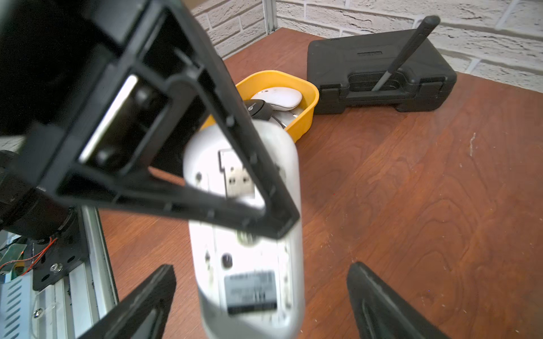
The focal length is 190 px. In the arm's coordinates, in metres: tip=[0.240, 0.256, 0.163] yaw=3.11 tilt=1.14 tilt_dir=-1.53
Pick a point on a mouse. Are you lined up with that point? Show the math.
Mouse: at (250, 264)
Where the gripper would land if lowered vertically: (263, 275)
Offset right in the picture ≈ -0.004 m
Offset up in the picture ≈ 0.001 m
Picture right, in the arm's axes = (cos(yaw), sin(yaw)) = (cos(3.11), sin(3.11)) = (-1.000, 0.032)
Picture up, in the arm's axes = (-sin(yaw), cos(yaw)) = (-0.032, -1.000)
Move = offset right · picture right + offset up · picture up = -0.004 · (-1.000, 0.032) + 0.001 · (-0.032, -1.000) = (0.004, -0.001) m
New position = tip + move = (0.240, 0.256) + (0.004, -0.001) = (0.244, 0.255) m
Length of the move = √(0.004² + (-0.001)²) = 0.004 m
Lined up (within 0.02 m)? 0.004 < 0.02, so yes
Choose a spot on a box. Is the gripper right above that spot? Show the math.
Box: at (305, 117)
Where the gripper would land if lowered vertically: (263, 275)
Offset right in the picture ≈ 0.054 m
Offset up in the picture ≈ 0.239 m
Picture right, in the arm's axes = (cos(yaw), sin(yaw)) = (cos(3.11), sin(3.11)) = (-1.000, 0.032)
Picture up, in the arm's axes = (-sin(yaw), cos(yaw)) = (-0.032, -1.000)
Move = offset right · picture right + offset up · picture up = 0.054 · (-1.000, 0.032) + 0.239 · (-0.032, -1.000) = (-0.062, -0.237) m
New position = tip + move = (0.240, 0.256) + (-0.062, -0.237) = (0.178, 0.019) m
Length of the move = √((-0.062)² + (-0.237)²) = 0.245 m
Lined up (within 0.02 m)? 0.245 ≥ 0.02, so no
